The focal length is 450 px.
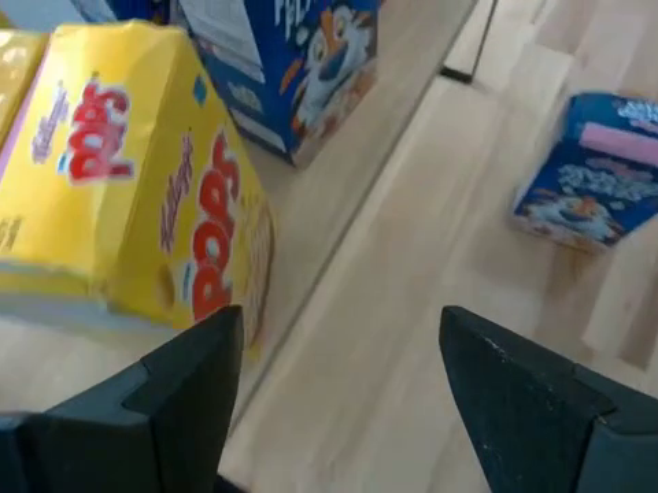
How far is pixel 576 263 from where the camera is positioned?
1.145 ft

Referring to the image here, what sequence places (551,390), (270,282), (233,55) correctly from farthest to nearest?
1. (270,282)
2. (233,55)
3. (551,390)

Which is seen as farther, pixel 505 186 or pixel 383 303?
pixel 505 186

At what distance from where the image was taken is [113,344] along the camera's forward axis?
0.682 feet

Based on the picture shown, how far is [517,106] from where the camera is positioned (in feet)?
1.324

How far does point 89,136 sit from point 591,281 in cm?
35.7

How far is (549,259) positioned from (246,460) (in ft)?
0.907

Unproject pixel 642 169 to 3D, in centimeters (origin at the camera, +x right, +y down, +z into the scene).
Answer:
(16.9, -4.2, 24.7)

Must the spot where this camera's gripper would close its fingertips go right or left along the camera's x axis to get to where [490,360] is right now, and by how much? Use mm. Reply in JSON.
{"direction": "right", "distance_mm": 25}

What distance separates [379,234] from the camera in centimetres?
37.3

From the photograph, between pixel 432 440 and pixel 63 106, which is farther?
pixel 432 440

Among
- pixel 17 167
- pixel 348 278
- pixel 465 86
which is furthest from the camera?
pixel 465 86

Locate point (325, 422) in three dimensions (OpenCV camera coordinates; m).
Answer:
(-0.003, 0.130, 0.325)

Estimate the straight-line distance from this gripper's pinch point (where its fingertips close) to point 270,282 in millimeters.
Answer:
106

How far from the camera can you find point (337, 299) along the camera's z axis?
1.172ft

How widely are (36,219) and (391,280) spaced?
0.963 feet

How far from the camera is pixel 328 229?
0.218 metres

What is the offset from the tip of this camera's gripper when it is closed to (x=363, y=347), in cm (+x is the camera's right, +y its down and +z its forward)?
(2.2, 5.7, 23.2)

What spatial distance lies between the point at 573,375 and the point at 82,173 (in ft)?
0.329

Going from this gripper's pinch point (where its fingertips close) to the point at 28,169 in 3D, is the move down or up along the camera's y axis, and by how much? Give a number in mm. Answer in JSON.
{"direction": "up", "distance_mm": 37}

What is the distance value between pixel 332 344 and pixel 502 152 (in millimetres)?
219

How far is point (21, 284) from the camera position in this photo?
0.288 feet

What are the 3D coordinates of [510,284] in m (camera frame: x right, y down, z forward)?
(0.140, 0.029, 0.348)

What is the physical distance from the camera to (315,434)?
0.323 m

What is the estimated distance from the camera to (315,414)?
1.075ft

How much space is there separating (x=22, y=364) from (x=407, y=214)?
0.287 m

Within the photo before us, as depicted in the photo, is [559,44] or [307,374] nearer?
[307,374]
